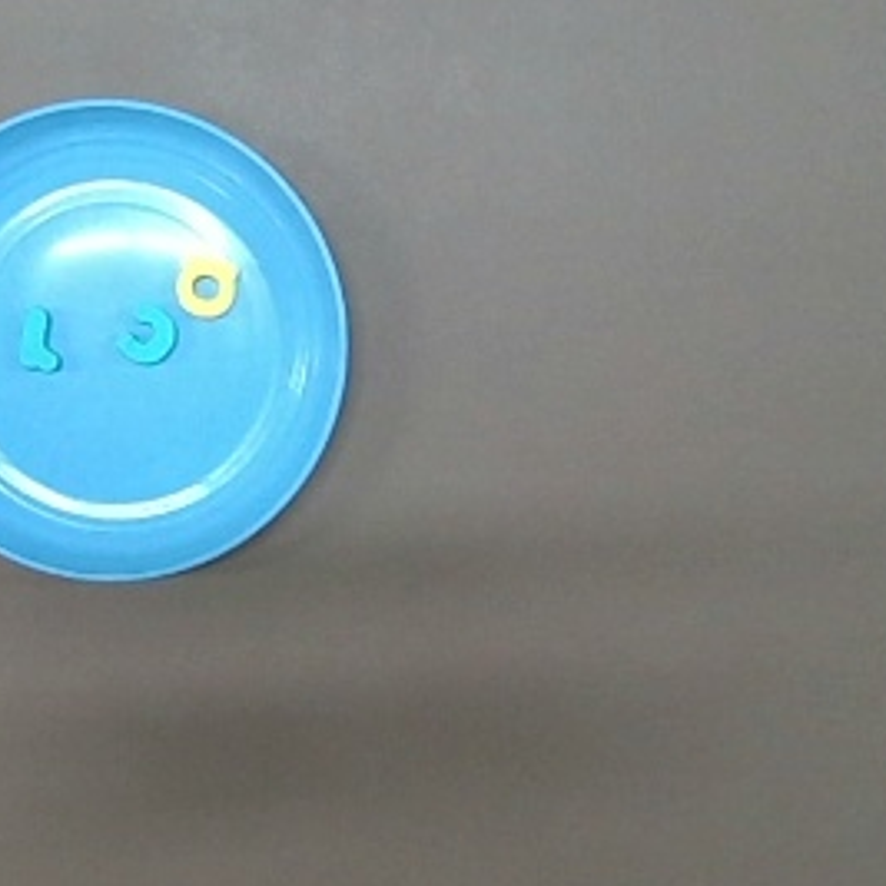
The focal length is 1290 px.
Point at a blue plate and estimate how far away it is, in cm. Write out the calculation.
Pixel: (107, 323)
Opposite edges: (109, 101), (109, 579)
Size in pixels = 579 - 101 = 478 px
Physical size ≈ 19.8 cm
Depth = focal length × physical size / size in pixels = 1290 × 19.8 / 478 = 53.4 cm
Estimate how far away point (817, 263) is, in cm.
53.8
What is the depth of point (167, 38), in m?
0.535
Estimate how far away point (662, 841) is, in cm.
57.4
